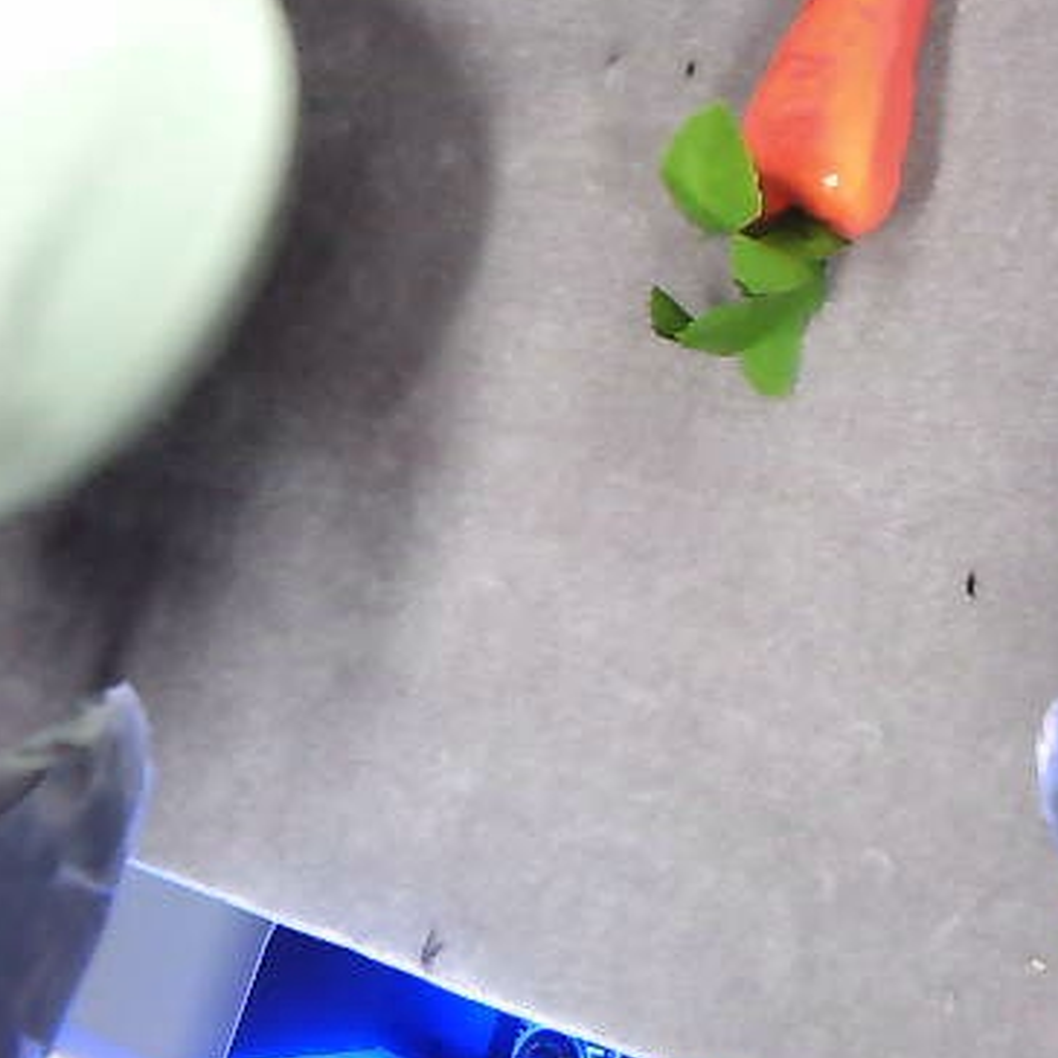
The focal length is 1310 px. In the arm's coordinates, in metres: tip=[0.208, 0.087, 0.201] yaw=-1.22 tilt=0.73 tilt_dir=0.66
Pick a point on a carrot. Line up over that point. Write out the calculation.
Carrot: at (873, 24)
Going straight down, the gripper lands at: (815, 843)
Offset right in the image ≈ 0.027 m
Offset up in the image ≈ 0.193 m
Image right, in the arm's axes = (cos(yaw), sin(yaw)) = (cos(-1.22), sin(-1.22)) = (0.344, -0.939)
Image up, in the arm's axes = (-sin(yaw), cos(yaw)) = (0.939, 0.344)
Move = offset right × image right + offset up × image up = 0.027 × (0.344, -0.939) + 0.193 × (0.939, 0.344) = (0.191, 0.041) m
New position = tip + move = (0.208, 0.087) + (0.191, 0.041) = (0.399, 0.128) m
Length of the move = √(0.191² + 0.041²) = 0.195 m
Lined up to begin with (within 0.02 m)? 0.195 ≥ 0.02, so no
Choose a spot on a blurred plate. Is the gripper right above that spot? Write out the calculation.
Blurred plate: at (1, 210)
Going straight down, the gripper lands at: (815, 843)
Offset right in the image ≈ -0.238 m
Offset up in the image ≈ 0.188 m
Image right, in the arm's axes = (cos(yaw), sin(yaw)) = (cos(-1.22), sin(-1.22)) = (0.344, -0.939)
Image up, in the arm's axes = (-sin(yaw), cos(yaw)) = (0.939, 0.344)
Move = offset right × image right + offset up × image up = -0.238 × (0.344, -0.939) + 0.188 × (0.939, 0.344) = (0.095, 0.288) m
New position = tip + move = (0.208, 0.087) + (0.095, 0.288) = (0.303, 0.375) m
Length of the move = √(0.095² + 0.288²) = 0.303 m
Lined up (within 0.02 m)? 0.303 ≥ 0.02, so no
